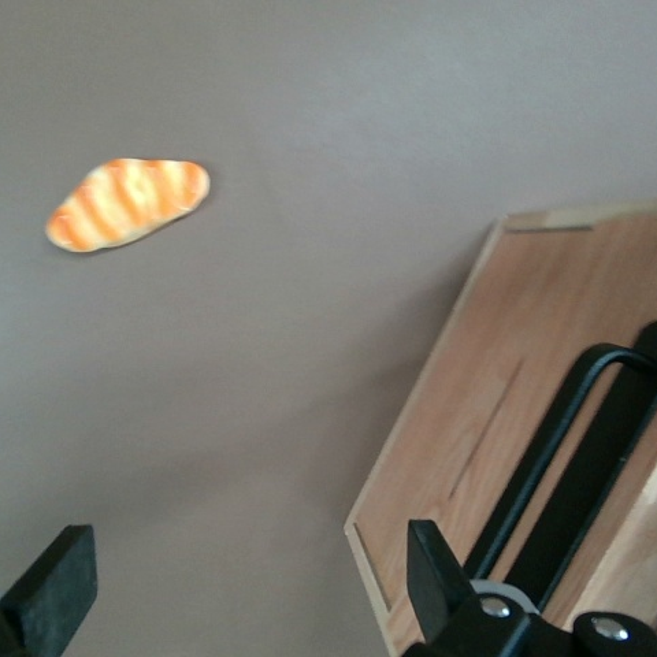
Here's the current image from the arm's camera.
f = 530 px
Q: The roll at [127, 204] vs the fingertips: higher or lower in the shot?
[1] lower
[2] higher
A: 2
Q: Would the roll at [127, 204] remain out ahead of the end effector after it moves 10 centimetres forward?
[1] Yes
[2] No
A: 1
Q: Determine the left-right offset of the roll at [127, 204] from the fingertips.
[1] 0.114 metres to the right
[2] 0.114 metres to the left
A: 2
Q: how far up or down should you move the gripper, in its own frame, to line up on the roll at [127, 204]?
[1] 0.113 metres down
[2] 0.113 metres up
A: 2
